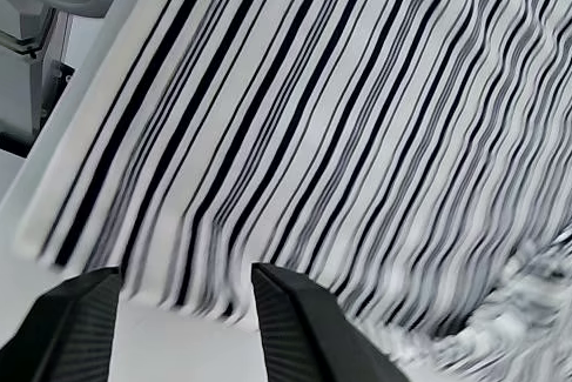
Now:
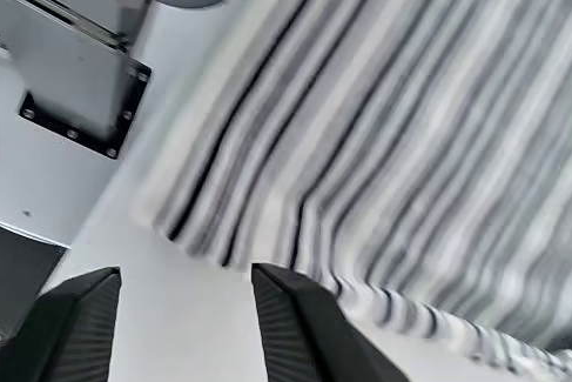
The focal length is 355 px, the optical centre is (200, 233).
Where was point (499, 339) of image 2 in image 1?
[389, 330]
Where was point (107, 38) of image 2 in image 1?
[13, 43]
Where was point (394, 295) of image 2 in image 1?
hidden
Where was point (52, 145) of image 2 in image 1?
out of view
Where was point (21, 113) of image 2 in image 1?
out of view
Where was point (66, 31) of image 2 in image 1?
out of view
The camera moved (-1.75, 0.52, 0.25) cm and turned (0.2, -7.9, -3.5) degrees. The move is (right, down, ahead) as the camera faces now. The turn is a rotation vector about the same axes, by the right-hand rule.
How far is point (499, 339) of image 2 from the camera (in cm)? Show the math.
In image 1: (389, 330)
Lens distortion: small
Without the rotation = (389, 330) rotated by (-0.2, 7.9, 3.5) degrees = (450, 354)
Shift in x = 450 - 499 = -49 px
Pixels from centre = 450 - 200 = 250 px
Depth = (focal length * move right - pixels from centre * move ahead) / shift = (355 * (-1.75) - 250 * 0.25) / (-49) = (-621.25 - 62.5) / (-49) = -683.75 / (-49) = 14.0 cm
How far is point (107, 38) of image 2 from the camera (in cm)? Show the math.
In image 1: (13, 43)
Lens distortion: small
Without the rotation = (13, 43) rotated by (-0.2, 7.9, 3.5) degrees = (83, 46)
Shift in x = 83 - 107 = -24 px
Pixels from centre = 83 - 200 = -117 px
Depth = (focal length * move right - pixels from centre * move ahead) / shift = (355 * (-1.75) - (-117) * 0.25) / (-24) = (-621.25 - (-29.25)) / (-24) = -592 / (-24) = 24.7 cm
